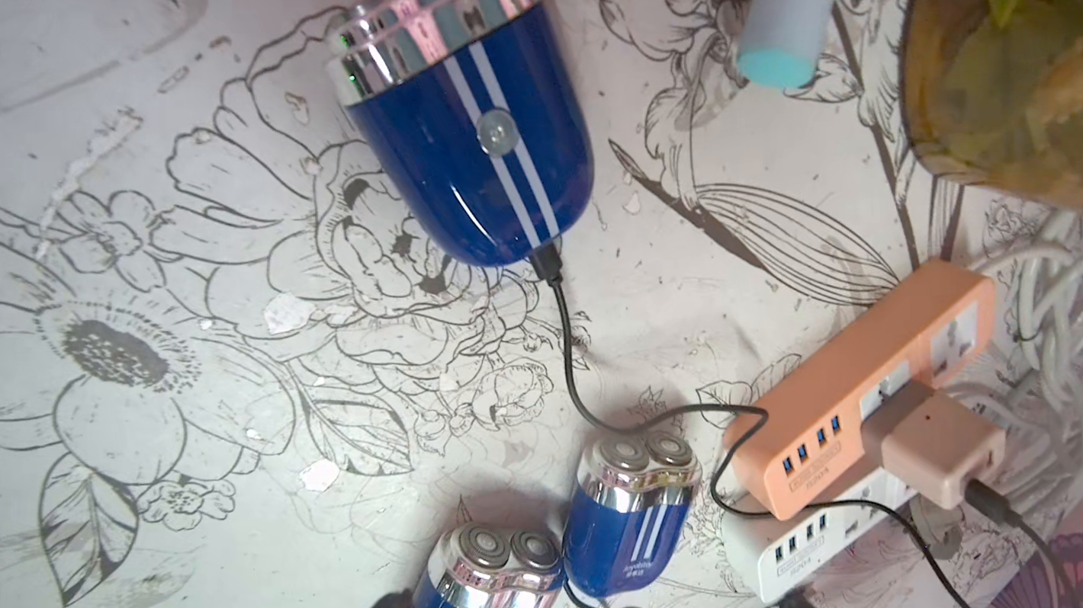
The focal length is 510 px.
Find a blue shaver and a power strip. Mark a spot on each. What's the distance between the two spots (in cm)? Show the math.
Blue shaver: at (448, 70), depth ~ 12.0 cm
Power strip: at (925, 331), depth ~ 25.7 cm
Offset in the image plane ~ 20.7 cm
Depth offset = 25.7 - 12.0 = 13.7 cm
Straight-line distance = sqrt(offset in the image plane**2 + depth offset**2) = sqrt(20.7**2 + 13.7**2) = 24.8 cm
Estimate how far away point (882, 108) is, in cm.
22.9
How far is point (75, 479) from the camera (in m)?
0.149
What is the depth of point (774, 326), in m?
0.252
